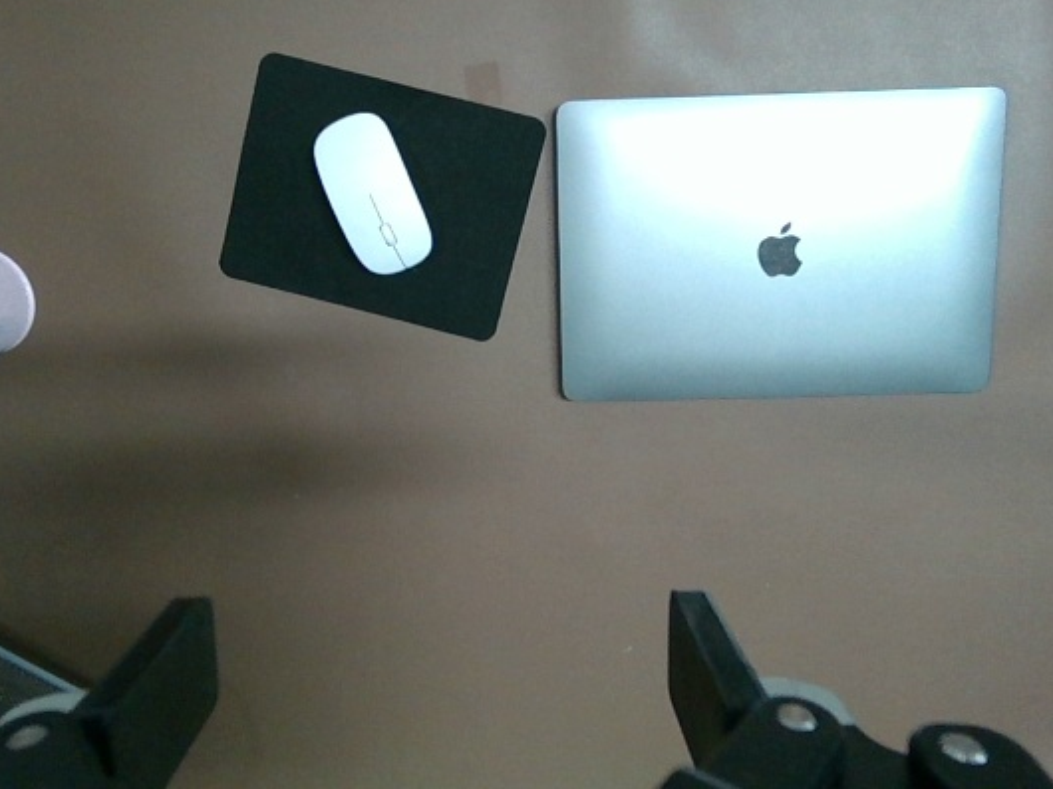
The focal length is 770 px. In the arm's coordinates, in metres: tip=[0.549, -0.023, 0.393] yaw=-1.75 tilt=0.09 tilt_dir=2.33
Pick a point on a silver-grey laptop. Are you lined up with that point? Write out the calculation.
Silver-grey laptop: pixel (777, 243)
Going straight down, the gripper lands at: (512, 316)
Offset right in the image: about 0.186 m
Offset up in the image: about 0.051 m
Image right, in the arm's axes = (cos(yaw), sin(yaw)) = (cos(-1.75), sin(-1.75)) = (-0.178, -0.984)
Image up, in the arm's axes = (-sin(yaw), cos(yaw)) = (0.984, -0.178)
Move = offset right * image right + offset up * image up = 0.186 * (-0.178, -0.984) + 0.051 * (0.984, -0.178) = (0.017, -0.192) m
Goal = tip + move = (0.549, -0.023) + (0.017, -0.192) = (0.566, -0.215) m
Length of the move = sqrt(0.017^2 + (-0.192)^2) = 0.193 m
Lined up (within 0.02 m)? 0.193 >= 0.02, so no
